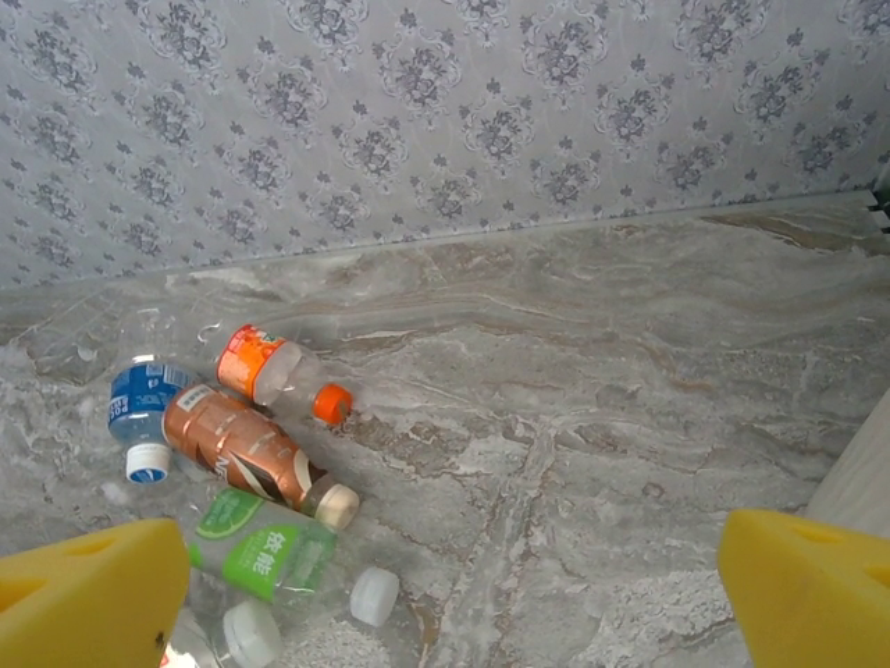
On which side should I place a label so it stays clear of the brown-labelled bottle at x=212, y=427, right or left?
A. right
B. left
A
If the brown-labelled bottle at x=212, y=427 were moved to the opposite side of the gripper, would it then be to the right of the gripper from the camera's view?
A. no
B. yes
B
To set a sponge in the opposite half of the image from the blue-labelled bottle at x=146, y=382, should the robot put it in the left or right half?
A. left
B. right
B
